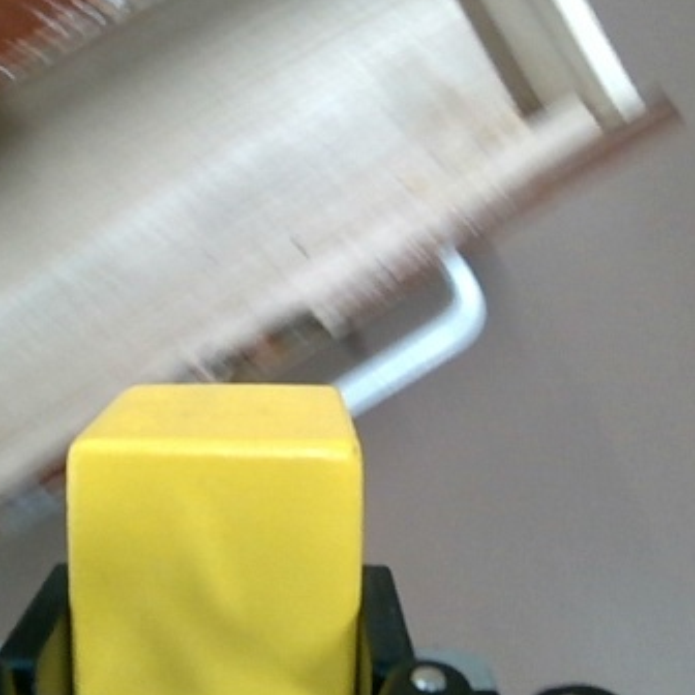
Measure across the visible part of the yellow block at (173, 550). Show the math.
Real span ≈ 4.8 cm
Edge pixels: (69, 550), (360, 550)
Apparent span = 360 − 69 = 291 px
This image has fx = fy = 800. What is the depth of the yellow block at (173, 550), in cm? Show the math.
Depth = focal length × real span / apparent span = 800 × 4.8 / 291 = 13.2 cm
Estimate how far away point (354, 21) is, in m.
0.332
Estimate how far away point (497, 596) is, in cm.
46.0
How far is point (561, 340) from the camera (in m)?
0.460
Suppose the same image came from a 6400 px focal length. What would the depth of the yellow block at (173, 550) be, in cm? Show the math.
Depth = focal length × real span / apparent span = 6400 × 4.8 / 291 = 105.6 cm
